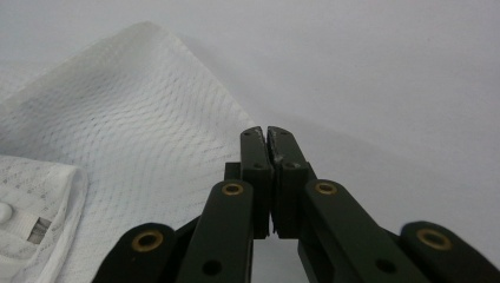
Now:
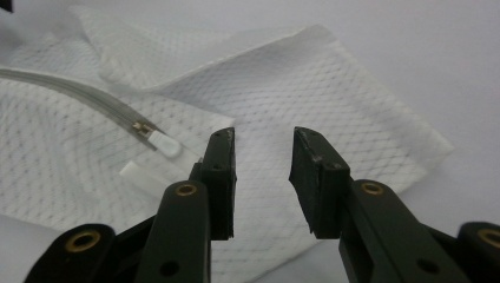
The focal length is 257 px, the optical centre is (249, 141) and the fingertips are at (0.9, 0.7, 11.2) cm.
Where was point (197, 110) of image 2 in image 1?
[29, 162]
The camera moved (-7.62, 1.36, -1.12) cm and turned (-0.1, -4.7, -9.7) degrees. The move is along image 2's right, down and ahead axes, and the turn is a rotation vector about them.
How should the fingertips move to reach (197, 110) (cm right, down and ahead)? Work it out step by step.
Match in image 1: (29, 162)
Lens distortion: small
Without the rotation = (29, 162) rotated by (0.1, 4.7, 9.7) degrees = (63, 127)
Shift in x = 63 - 197 = -134 px
Pixels from centre = 63 - 249 = -186 px
Depth = (focal length * move right - pixels from centre * move ahead) / shift = (257 * (-7.62) - (-186) * (-1.12)) / (-134) = (-1958.34 - 208.32) / (-134) = -2166.66 / (-134) = 16.2 cm
Right of the camera = (x - centre x) * depth / focal length = (197 - 249) * 16.2 / 257 = -3.3 cm
Down from the camera = (y - centre y) * depth / focal length = (110 - 141) * 16.2 / 257 = -2.0 cm
From the fingertips = (right, down, depth) - fingertips = (-3.3, -2.0, 16.2) - (0.9, 0.7, 11.2) = (-4.2, -2.7, 5.0) cm
Would closing now pinch that exact spot? no
